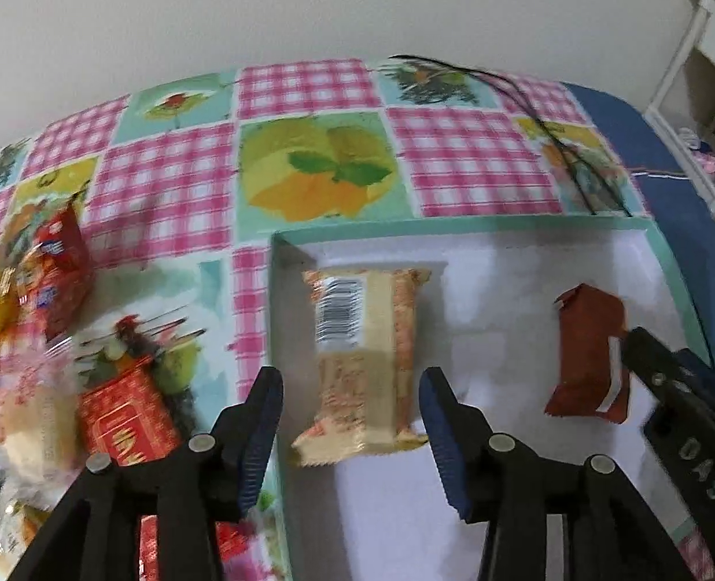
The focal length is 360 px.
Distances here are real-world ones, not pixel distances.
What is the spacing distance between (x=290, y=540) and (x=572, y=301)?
7.82 inches

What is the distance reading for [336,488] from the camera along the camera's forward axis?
155 mm

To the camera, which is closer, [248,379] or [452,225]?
[248,379]

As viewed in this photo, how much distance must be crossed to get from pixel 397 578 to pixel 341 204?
223 mm

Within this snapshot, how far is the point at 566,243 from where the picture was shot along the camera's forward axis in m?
0.224

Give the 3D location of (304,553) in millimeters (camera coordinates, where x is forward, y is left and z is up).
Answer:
(138, 25, -129)

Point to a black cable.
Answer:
[552, 131]

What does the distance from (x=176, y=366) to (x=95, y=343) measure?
64mm

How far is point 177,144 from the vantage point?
0.245 metres

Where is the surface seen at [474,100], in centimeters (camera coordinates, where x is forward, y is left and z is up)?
(29.3, -11.3, 18.1)

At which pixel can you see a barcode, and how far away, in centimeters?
(339, 310), 16.0 centimeters

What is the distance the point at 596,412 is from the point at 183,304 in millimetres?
254

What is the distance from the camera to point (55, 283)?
0.141 meters

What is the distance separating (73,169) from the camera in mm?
230

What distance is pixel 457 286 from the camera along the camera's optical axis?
0.207 metres

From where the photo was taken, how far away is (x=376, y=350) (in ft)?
0.482

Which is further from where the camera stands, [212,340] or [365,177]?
[365,177]

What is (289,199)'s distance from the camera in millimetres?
226

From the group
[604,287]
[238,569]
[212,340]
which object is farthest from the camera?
[604,287]
